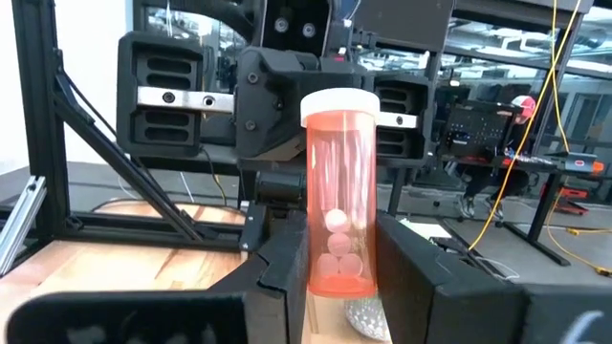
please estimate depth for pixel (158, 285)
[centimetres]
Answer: 42.8 centimetres.
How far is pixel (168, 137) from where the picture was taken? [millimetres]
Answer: 175 millimetres.
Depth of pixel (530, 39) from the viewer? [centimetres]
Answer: 355.9 centimetres.
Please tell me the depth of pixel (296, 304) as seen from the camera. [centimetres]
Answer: 7.4 centimetres.
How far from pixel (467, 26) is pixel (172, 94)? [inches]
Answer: 163.6 inches.
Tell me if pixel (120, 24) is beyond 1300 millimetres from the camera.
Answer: Yes.
